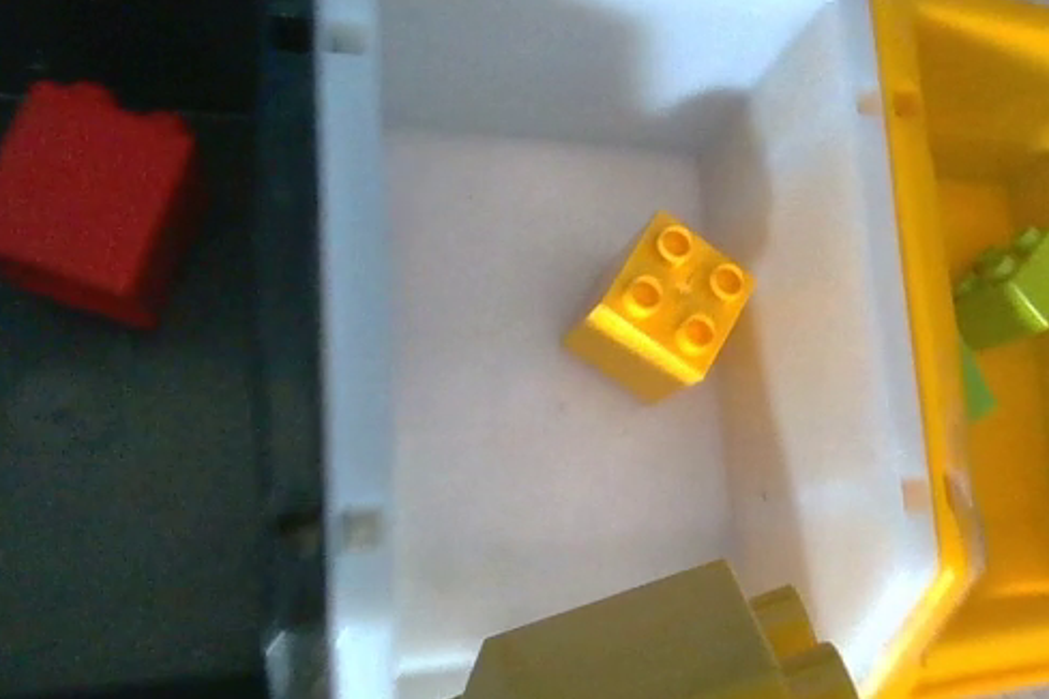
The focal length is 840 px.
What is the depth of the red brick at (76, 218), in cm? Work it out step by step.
Actual size: about 4.5 cm
Opposite edges: (48, 294), (119, 103)
Size in the image = sqrt((119 - 48)^2 + (294 - 103)^2) = 204 px
Distance from the camera = focal length * actual size / size in the image = 840 * 4.5 / 204 = 18.5 cm
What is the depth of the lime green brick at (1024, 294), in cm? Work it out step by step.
Actual size: about 3.0 cm
Opposite edges: (999, 246), (1043, 330)
Size in the image = sqrt((1043 - 999)^2 + (330 - 246)^2) = 95 px
Distance from the camera = focal length * actual size / size in the image = 840 * 3.0 / 95 = 26.5 cm
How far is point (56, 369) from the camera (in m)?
0.196
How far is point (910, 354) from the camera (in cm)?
18.1
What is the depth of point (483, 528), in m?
0.221
